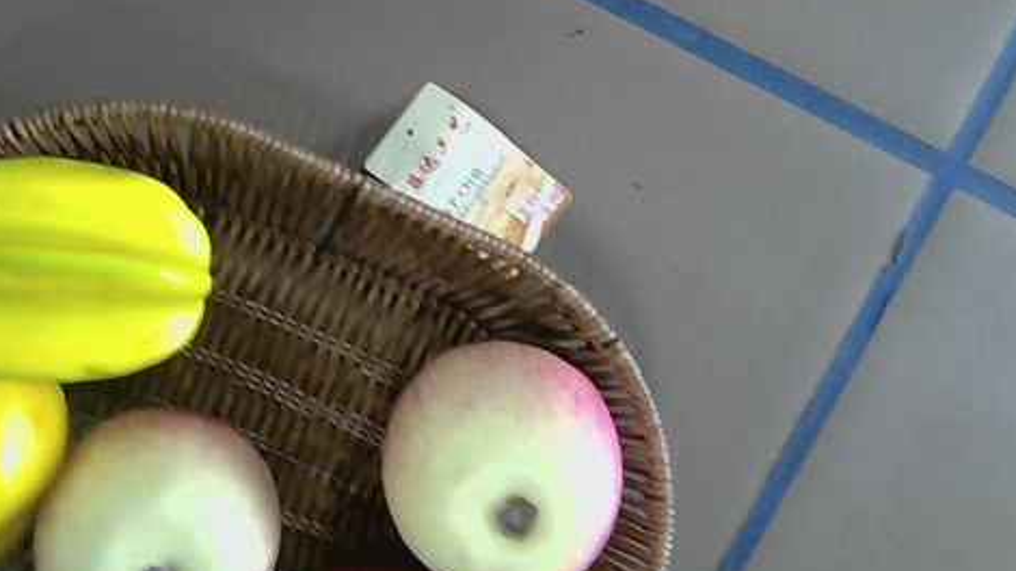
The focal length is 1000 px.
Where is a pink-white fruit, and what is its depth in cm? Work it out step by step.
Position in the image: (500, 453)
Endpoints: (383, 469), (621, 469)
Size in the image = 621 - 383 = 238 px
True size ≈ 7.7 cm
Depth = focal length * true size / size in the image = 1000 * 7.7 / 238 = 32.4 cm
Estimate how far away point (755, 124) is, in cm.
38.7
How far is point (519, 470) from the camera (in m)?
0.311
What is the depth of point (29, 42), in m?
0.373
